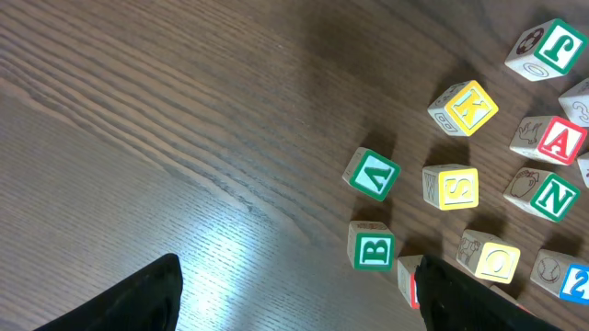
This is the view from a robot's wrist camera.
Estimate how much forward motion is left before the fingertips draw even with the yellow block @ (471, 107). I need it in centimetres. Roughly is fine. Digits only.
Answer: 14
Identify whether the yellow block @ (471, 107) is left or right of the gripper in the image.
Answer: right
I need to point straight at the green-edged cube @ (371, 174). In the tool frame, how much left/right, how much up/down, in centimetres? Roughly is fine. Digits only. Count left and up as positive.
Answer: [-6, -3]
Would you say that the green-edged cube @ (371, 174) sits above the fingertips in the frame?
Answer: yes
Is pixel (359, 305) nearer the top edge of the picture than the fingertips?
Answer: no
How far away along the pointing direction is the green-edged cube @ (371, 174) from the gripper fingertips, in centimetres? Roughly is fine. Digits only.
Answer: 13
